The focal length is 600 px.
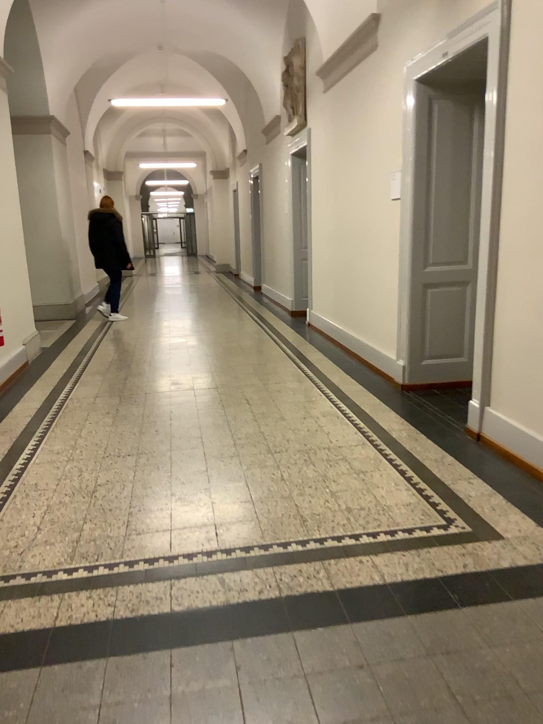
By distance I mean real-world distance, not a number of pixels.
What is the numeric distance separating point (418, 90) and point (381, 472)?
285 cm

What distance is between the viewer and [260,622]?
205cm

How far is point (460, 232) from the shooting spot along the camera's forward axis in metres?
4.64

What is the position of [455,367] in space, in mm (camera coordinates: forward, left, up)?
(4871, -1507, -111)

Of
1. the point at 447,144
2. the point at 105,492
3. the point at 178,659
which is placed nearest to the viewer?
the point at 178,659

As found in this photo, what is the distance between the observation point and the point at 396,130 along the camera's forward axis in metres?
4.57

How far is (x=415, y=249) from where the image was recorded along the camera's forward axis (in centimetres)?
461

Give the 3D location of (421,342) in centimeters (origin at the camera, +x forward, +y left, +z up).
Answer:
(478, -121, 9)

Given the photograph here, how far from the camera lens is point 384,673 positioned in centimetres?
180

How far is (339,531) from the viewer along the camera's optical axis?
2.64 m

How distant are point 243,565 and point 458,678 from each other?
919 mm

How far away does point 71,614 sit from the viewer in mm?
2125

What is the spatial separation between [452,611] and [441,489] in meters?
1.00

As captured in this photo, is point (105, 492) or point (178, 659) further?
point (105, 492)

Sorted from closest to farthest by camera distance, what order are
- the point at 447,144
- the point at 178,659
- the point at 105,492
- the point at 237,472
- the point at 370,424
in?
the point at 178,659 → the point at 105,492 → the point at 237,472 → the point at 370,424 → the point at 447,144

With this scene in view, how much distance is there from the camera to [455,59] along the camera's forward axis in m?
3.85

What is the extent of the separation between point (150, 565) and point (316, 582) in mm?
679

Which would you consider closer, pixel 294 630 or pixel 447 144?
pixel 294 630

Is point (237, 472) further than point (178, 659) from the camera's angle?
Yes

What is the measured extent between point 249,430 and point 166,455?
64 cm

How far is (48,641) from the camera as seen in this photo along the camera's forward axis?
1.98 meters

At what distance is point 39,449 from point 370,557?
7.46 ft

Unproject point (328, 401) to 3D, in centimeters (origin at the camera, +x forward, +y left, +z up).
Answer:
(458, -44, -36)
